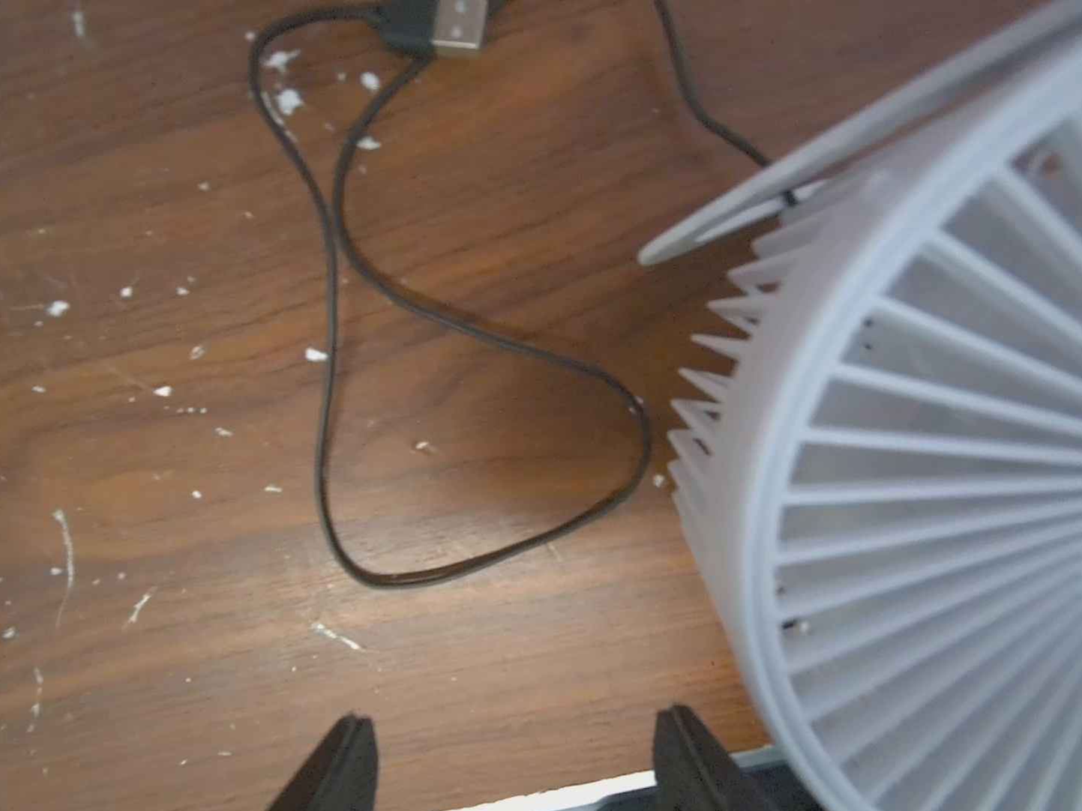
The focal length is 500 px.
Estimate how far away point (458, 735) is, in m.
0.18
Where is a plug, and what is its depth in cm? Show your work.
Location: (423, 35)
Opposite edges: (379, 28), (485, 28)
Size in the image = 485 − 379 = 106 px
Physical size ≈ 2.9 cm
Distance from the camera = focal length × physical size ÷ size in the image = 500 × 2.9 ÷ 106 = 13.7 cm
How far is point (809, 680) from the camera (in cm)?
8.9
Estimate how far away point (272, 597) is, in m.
0.17
